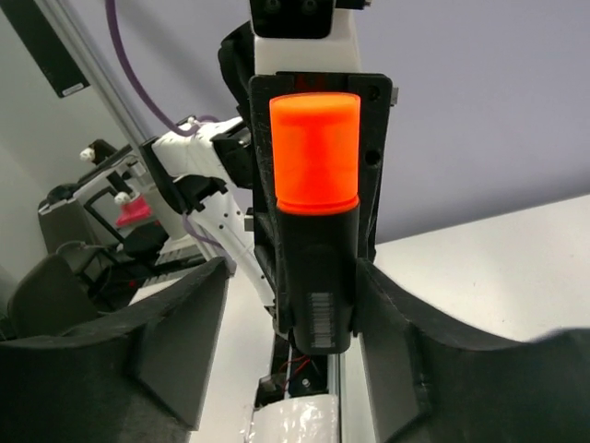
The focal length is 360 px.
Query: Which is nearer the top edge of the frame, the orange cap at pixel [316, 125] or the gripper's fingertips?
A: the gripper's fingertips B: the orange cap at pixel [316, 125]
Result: B
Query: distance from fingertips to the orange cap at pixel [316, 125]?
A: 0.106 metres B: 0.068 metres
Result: B
